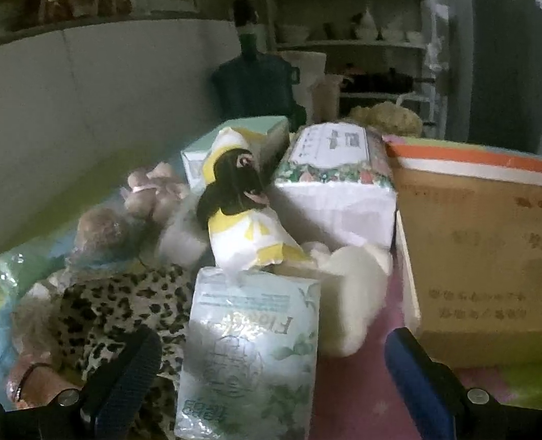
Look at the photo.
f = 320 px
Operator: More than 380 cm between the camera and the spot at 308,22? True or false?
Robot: False
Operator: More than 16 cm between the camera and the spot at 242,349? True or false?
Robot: False
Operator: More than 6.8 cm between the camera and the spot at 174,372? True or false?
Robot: True
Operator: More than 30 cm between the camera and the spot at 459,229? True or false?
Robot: False
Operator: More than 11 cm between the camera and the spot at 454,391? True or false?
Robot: False
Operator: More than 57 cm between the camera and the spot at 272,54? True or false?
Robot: True
